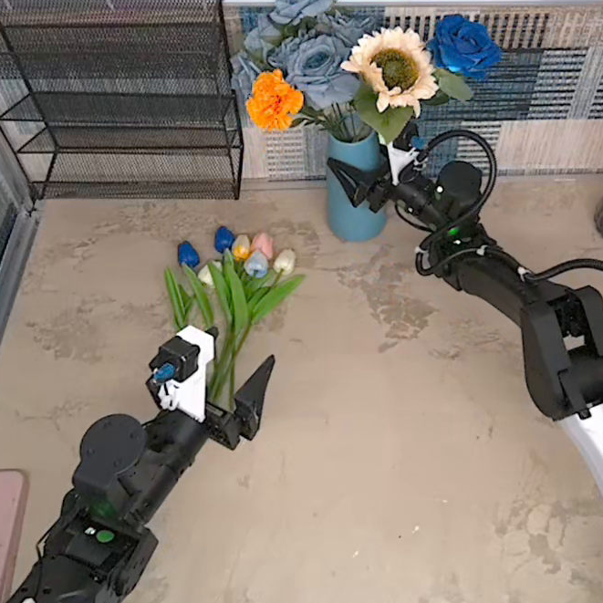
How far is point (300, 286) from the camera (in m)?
1.104
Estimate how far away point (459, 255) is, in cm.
92.9
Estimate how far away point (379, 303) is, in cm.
107.9
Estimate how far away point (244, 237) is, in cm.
112.5
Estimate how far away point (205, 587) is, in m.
0.814
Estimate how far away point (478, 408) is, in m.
0.961
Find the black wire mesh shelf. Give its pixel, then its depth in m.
(114, 94), 1.130 m
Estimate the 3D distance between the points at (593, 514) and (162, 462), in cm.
54.8
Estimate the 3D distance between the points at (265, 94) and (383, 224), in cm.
37.2
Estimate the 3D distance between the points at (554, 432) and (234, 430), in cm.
46.2
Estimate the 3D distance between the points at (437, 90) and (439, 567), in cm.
56.3
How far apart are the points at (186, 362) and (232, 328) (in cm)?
39.0
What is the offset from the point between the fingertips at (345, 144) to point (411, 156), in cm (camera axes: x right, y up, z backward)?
9.0, -3.1, 9.6
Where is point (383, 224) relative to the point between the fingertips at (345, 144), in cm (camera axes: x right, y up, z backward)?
6.7, -11.6, -12.6
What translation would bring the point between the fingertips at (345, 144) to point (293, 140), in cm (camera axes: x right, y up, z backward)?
-8.8, 3.3, -17.2
